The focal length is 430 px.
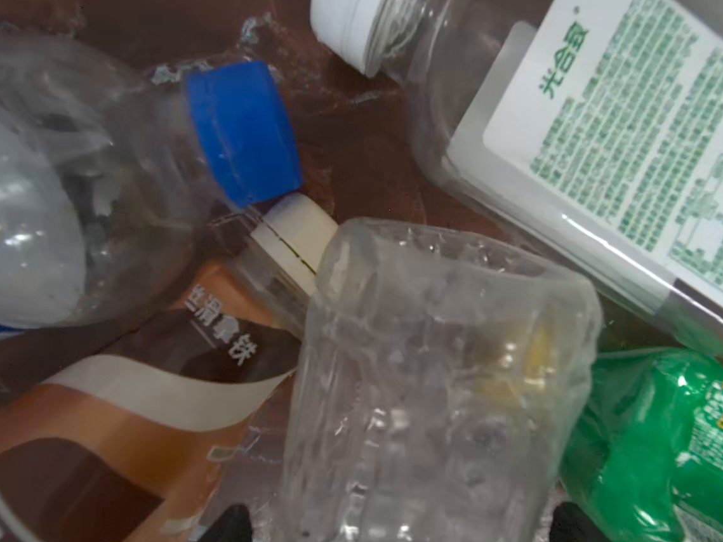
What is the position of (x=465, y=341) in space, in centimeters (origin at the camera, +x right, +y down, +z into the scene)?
(1.9, 1.2, 7.5)

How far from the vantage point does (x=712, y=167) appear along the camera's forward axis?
100mm

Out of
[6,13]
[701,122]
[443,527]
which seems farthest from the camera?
[6,13]

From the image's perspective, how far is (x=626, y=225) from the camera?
0.100 meters

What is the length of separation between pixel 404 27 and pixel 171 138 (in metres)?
0.061

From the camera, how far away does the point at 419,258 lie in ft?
0.259

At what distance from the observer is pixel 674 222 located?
10.0 centimetres

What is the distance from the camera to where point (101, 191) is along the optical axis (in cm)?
10.0

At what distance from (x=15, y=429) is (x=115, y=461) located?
0.90 inches

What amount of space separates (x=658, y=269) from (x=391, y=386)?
2.98 inches

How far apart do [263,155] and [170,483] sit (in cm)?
7.4

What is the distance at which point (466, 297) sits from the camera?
0.076 metres

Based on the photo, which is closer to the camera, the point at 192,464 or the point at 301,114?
the point at 192,464

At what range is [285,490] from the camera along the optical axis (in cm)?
9.2

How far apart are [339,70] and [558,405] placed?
11.4cm

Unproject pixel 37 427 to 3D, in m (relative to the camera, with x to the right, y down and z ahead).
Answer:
(-0.070, 0.032, 0.100)

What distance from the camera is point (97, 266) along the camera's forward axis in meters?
0.103

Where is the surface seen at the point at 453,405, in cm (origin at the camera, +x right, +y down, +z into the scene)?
(1.7, 2.3, 7.5)

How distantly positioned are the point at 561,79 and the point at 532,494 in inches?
3.38

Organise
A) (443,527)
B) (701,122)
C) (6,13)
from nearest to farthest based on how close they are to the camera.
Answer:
(443,527) → (701,122) → (6,13)

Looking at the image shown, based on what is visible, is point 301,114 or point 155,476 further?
point 301,114

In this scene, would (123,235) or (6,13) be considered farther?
(6,13)

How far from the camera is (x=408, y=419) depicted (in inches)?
3.04
